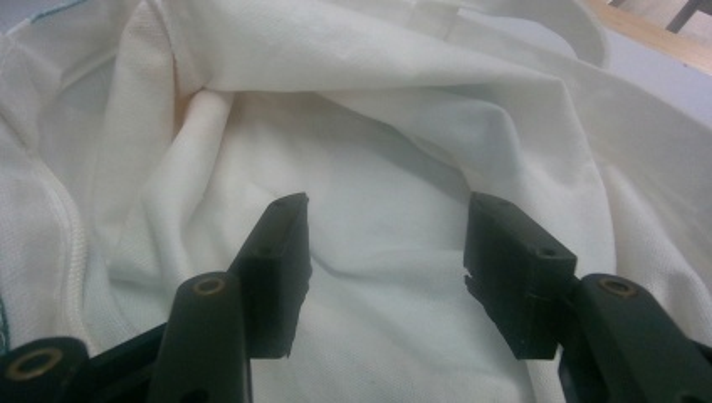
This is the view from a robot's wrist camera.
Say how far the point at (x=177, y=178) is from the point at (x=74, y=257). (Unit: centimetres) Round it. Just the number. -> 4
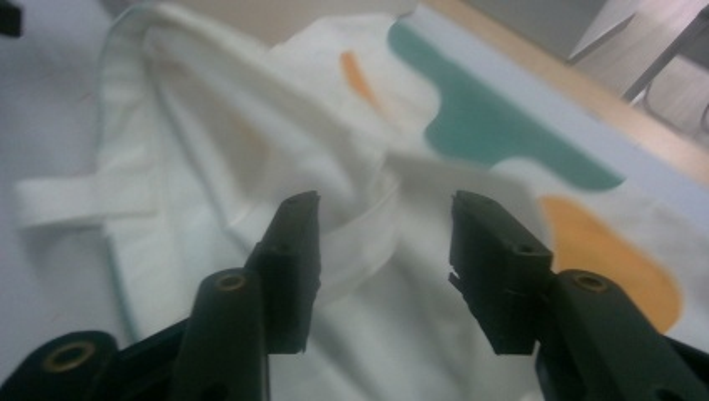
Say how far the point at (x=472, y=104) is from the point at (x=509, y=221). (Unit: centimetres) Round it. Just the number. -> 23
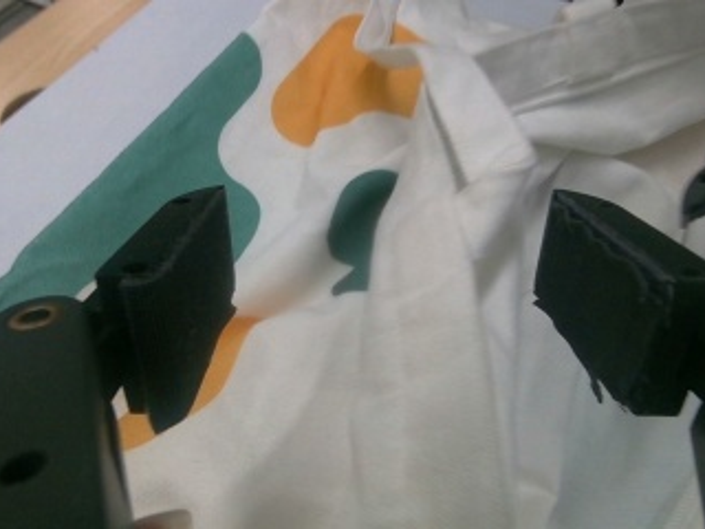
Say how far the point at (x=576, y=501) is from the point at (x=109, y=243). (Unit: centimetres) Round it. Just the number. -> 21
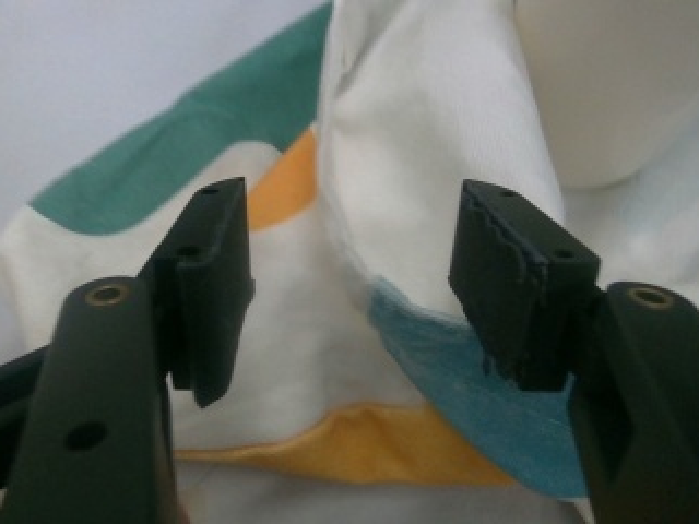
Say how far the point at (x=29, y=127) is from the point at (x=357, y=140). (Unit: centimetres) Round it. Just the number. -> 15
